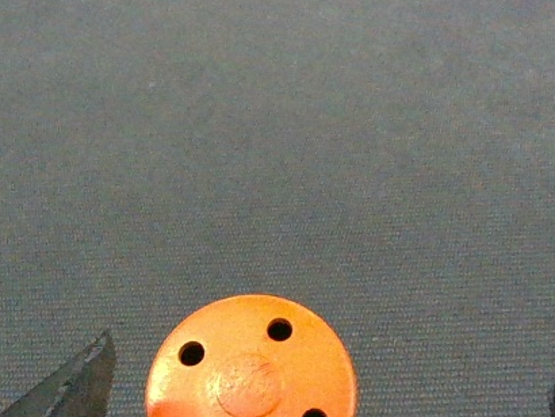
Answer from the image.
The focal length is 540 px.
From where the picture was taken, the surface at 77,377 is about 8.7 cm away.
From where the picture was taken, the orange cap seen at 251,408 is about 10.9 cm away.
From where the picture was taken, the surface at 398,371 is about 19.8 cm away.
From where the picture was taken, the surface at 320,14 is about 37.7 cm away.
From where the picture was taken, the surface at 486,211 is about 24.8 cm away.
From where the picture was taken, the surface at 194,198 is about 26.2 cm away.
